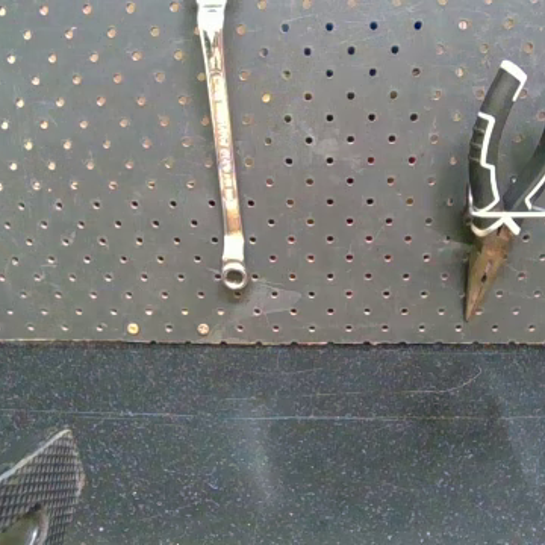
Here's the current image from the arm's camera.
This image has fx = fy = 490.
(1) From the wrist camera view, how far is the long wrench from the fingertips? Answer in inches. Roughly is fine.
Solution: about 10 inches
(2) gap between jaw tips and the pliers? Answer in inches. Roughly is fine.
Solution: about 9 inches
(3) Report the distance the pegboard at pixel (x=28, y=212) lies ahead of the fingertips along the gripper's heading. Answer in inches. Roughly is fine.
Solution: about 9 inches
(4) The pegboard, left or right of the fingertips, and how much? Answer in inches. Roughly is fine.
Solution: left by 8 inches
